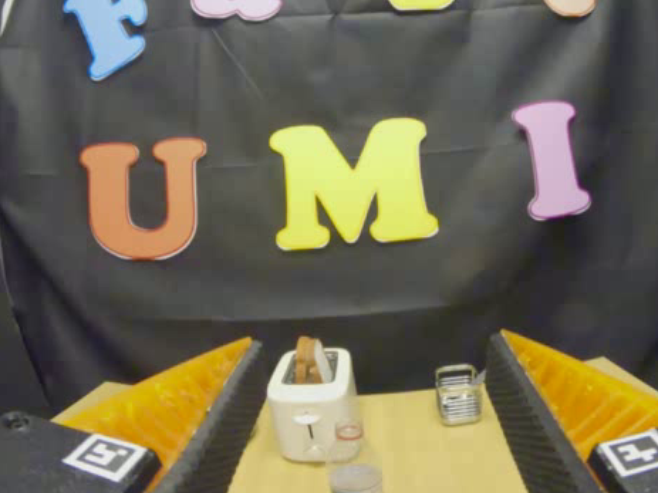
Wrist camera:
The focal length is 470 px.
### Find the distance between the point at [2, 156] and the camera. Report lengths in m. Just the number.
0.991

### What's the depth to the point at [17, 202]? Report lengths in m. Just the number.
1.003

### How far is the point at [421, 87] from where the picture was taken? Report lengths in m. Just the number.
0.971

### The point at [85, 174] closer than 2 meters to the lens?
yep

### The point at [421, 87] and the point at [529, 85]: distance? Report lengths in m. Just the number.
0.260

### How far does the point at [171, 208] lie from the point of view of this shot? Report lengths in m. Just the number.
0.997

### I want to know how far the point at [529, 85] is from the camera. Report lengths in m. Just the number.
0.943

### Give me the depth of the point at [309, 313]. Report lengths in m. Just the number.
0.980

